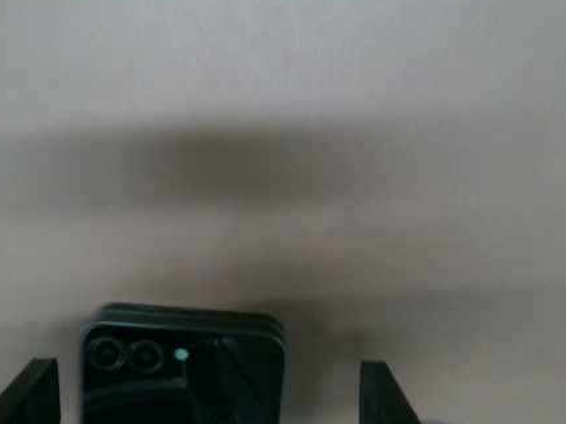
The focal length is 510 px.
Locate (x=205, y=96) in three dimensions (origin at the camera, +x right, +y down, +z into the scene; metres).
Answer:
(-0.025, -0.038, 0.165)

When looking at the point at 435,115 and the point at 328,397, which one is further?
the point at 328,397

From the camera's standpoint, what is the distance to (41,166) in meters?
0.166

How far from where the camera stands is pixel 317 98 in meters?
0.167

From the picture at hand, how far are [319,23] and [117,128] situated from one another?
74 mm

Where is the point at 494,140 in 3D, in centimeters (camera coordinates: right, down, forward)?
(7.1, -2.4, 17.6)

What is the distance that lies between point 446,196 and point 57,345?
0.489 feet

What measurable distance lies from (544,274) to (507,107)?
0.062 metres

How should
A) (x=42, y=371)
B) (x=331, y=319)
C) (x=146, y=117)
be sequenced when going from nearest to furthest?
(x=42, y=371) < (x=146, y=117) < (x=331, y=319)

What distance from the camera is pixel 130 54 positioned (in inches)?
6.26

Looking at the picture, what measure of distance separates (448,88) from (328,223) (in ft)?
0.196

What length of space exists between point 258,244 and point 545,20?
0.390ft

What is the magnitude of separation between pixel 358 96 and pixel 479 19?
0.149 ft

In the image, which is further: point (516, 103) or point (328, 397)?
point (328, 397)

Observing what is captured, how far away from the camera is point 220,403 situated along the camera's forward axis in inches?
6.72

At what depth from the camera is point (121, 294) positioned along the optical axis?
18.1 cm

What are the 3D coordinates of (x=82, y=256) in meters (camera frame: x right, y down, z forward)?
(-0.071, 0.016, 0.176)

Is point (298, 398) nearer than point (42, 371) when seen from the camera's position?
No

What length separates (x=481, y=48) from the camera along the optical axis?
0.167 metres

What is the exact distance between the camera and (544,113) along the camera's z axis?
0.574 feet

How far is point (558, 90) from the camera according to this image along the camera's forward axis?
0.568ft

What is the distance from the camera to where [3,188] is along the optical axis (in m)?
0.167

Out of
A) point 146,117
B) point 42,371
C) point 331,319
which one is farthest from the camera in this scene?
point 331,319
